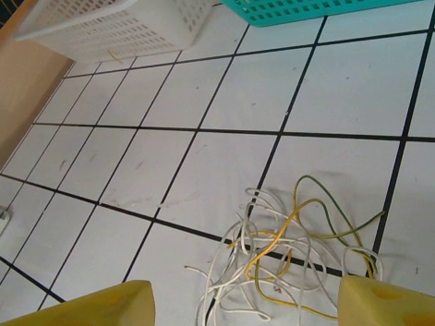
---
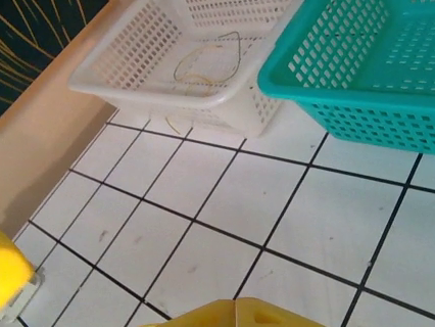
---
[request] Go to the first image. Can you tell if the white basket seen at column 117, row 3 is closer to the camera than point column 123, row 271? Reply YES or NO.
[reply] NO
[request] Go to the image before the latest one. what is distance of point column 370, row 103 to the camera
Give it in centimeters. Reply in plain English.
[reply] The camera is separated from point column 370, row 103 by 27.2 centimetres.
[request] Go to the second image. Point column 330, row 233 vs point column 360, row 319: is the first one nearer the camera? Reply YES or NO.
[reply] NO
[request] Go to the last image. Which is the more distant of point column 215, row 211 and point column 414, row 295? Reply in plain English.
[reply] Comparing point column 215, row 211 with point column 414, row 295, the object at greater depth is point column 215, row 211.
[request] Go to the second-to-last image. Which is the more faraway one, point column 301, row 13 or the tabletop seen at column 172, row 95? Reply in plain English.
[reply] Between point column 301, row 13 and the tabletop seen at column 172, row 95, the more distant from the lens is the tabletop seen at column 172, row 95.
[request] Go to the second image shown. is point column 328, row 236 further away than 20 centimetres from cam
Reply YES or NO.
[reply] YES
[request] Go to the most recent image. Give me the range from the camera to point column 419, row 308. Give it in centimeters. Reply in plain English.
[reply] The z-distance from the camera to point column 419, row 308 is 28.5 centimetres.
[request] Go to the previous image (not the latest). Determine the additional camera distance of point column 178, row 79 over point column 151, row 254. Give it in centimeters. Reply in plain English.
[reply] Point column 178, row 79 is farther from the camera than point column 151, row 254 by 12.5 centimetres.
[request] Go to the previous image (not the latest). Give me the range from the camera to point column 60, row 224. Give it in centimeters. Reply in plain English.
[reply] Relative to the camera, point column 60, row 224 sits at a depth of 43.0 centimetres.
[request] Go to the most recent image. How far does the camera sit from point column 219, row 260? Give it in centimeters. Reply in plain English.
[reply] Point column 219, row 260 lies at roughly 40.0 centimetres from the camera.
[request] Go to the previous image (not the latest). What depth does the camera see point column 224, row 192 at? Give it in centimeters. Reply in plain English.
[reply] Point column 224, row 192 is at a depth of 31.0 centimetres.
